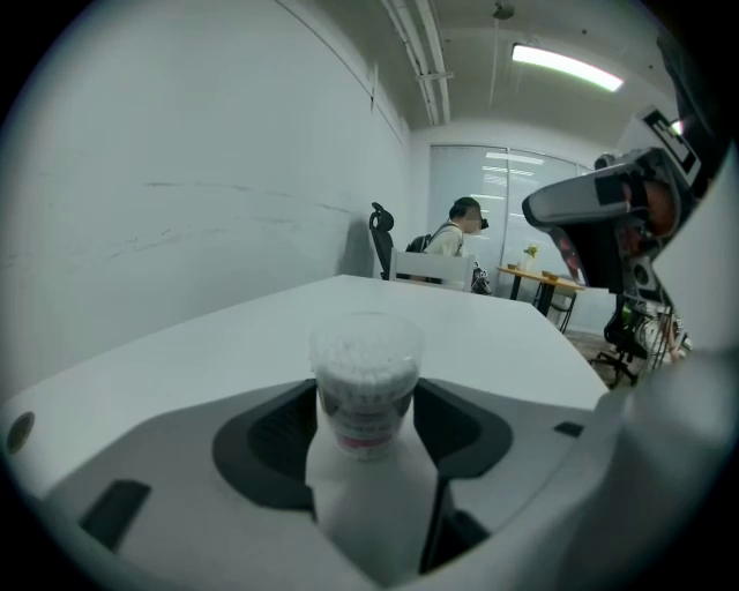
- From the camera's point of view, is pixel [209, 279] more than 0.2 meters away?
- Yep
- How far does the camera sit from pixel [484, 241]? Use m. Reply in plain English.
- 2.046 meters or so.
- How far back from the lens is pixel [280, 240]? Use m. Reply in plain English.
- Pixel [280, 240] sits about 0.646 meters away.
- Tell me the distance from the viewpoint to pixel [214, 299]. Use m. Reply in plain English.
- It's roughly 0.446 meters from the lens.
